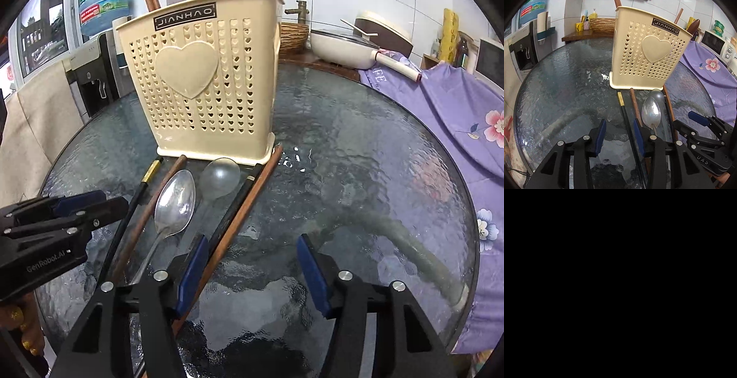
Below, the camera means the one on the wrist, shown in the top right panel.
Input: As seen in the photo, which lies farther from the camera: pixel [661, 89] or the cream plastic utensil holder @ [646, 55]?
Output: pixel [661, 89]
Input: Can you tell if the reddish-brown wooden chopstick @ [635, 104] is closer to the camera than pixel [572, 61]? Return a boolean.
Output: true
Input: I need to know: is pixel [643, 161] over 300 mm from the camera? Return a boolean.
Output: false
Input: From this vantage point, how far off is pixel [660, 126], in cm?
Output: 15 cm
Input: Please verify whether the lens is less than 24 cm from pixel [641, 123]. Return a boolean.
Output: true
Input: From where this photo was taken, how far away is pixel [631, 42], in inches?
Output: 4 in
